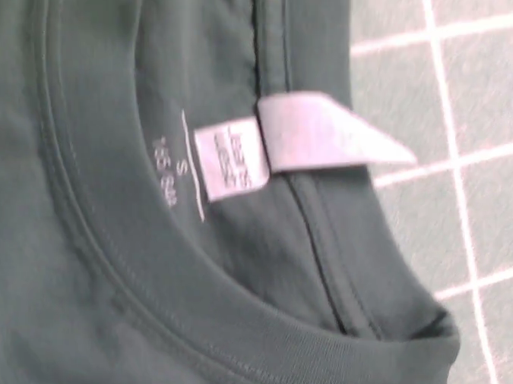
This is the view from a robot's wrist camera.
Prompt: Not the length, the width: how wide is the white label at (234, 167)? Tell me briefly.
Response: About 0.8 in across.

